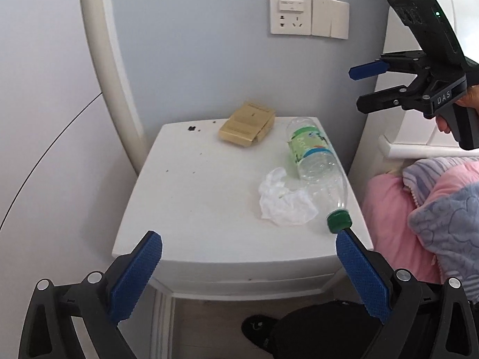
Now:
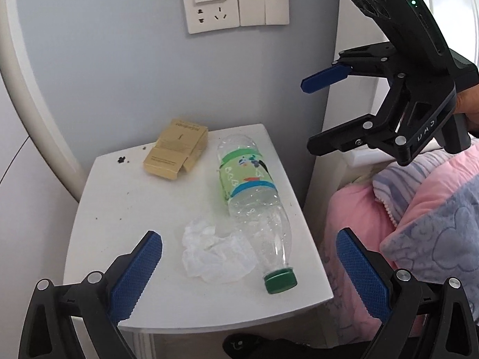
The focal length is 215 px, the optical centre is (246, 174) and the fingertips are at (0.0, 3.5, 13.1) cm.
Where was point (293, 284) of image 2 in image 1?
[348, 223]
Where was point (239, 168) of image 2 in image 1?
[309, 138]
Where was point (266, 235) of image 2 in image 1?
[325, 193]
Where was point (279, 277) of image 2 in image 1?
[339, 216]
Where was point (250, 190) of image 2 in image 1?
[318, 154]
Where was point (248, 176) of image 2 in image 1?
[316, 144]
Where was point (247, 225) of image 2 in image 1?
[309, 186]
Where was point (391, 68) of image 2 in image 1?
[420, 64]
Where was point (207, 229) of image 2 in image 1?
[279, 183]
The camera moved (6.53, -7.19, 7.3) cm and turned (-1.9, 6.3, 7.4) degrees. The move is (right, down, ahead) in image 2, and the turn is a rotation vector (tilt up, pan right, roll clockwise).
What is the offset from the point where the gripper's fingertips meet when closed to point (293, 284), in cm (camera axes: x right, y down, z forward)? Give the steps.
In image 1: (348, 223)
Lens distortion: too large to triangulate
Depth ≈ 19.4 cm
Right of the camera ≈ 4.7 cm
Down from the camera ≈ 11.2 cm
Offset = (right, down, depth) − fingertips = (4.7, 11.2, 19.4) − (0.0, 3.5, 13.1) = (4.7, 7.7, 6.3) cm
Between the fingers? no
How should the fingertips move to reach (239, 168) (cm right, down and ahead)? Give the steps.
In image 1: (309, 138)
Lens distortion: small
With the camera's turn undone = (309, 138) rotated by (1.9, -6.3, -7.4) degrees = (279, 125)
Parallax in y = 125 − 168 = -43 px
Pixels from centre = 125 − 174 = -49 px
Depth = (focal length × move down − pixels from centre × move ahead) / parallax = (215 × (-7.19) − (-49) × 7.3) / (-43) = (-1545.85 − (-357.7)) / (-43) = -1188.15 / (-43) = 27.6 cm
Right of the camera = (x − centre x) × depth / focal length = (239 − 246) × 27.6 / 215 = -0.9 cm
Down from the camera = (y − centre y) × depth / focal length = (168 − 174) × 27.6 / 215 = -0.8 cm
Offset = (right, down, depth) − fingertips = (-0.9, -0.8, 27.6) − (0.0, 3.5, 13.1) = (-0.9, -4.3, 14.5) cm
Between the fingers? no
